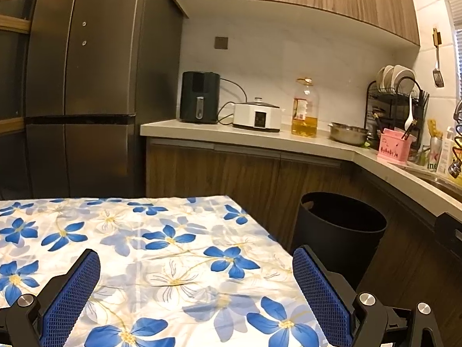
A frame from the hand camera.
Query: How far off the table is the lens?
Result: 25.3 cm.
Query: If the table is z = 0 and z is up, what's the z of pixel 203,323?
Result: 0.0 cm.
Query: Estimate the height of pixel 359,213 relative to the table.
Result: 4.5 cm.
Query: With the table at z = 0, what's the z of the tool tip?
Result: 17.6 cm.
